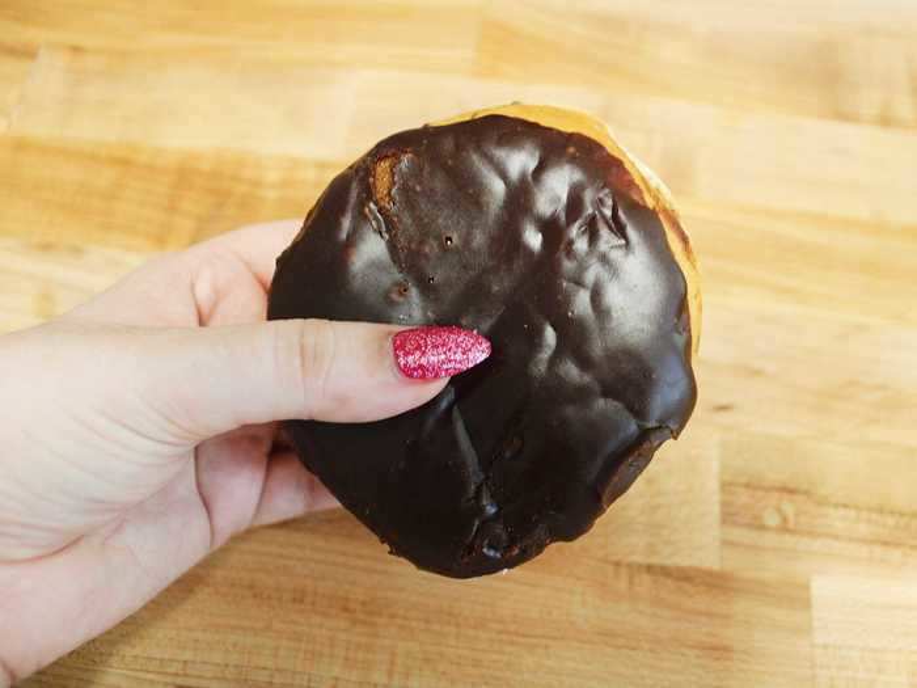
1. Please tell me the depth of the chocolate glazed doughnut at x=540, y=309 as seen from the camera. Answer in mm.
Roughly 269 mm.
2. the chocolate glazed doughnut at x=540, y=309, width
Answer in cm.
Roughly 9.4 cm.
